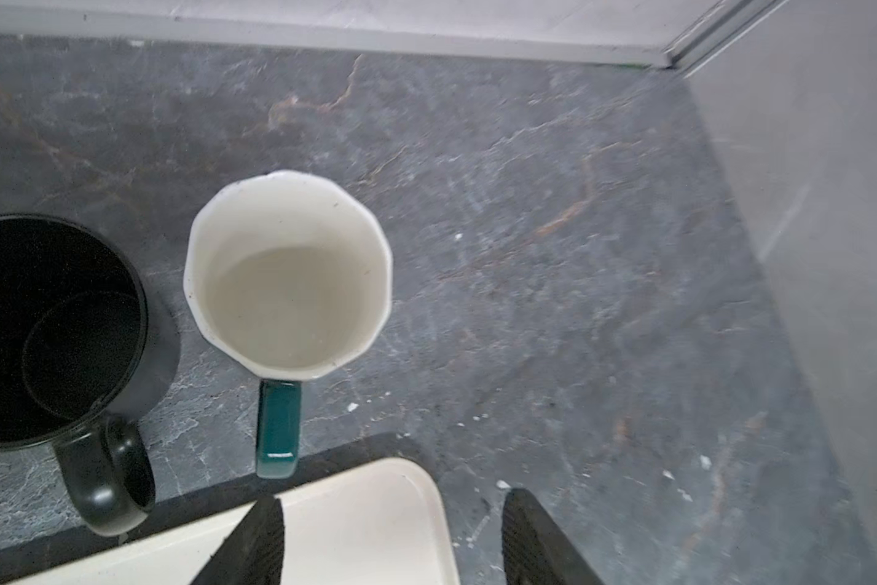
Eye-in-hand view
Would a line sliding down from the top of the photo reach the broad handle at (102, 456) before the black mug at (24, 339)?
no
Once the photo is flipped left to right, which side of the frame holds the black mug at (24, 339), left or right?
right
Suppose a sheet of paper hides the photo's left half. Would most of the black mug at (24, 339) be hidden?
yes
